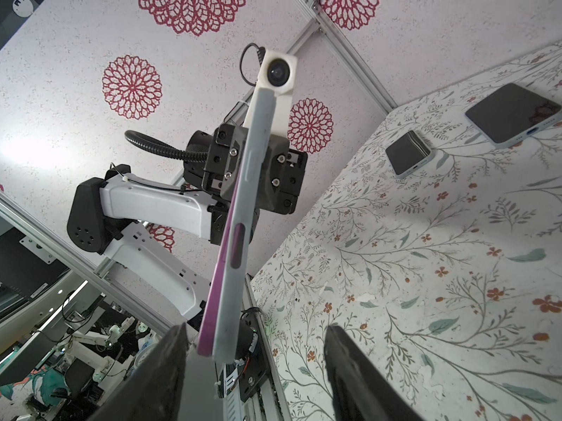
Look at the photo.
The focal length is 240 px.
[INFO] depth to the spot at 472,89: 53.7 centimetres
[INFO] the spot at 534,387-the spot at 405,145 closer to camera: the spot at 534,387
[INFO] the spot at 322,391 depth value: 32.4 centimetres
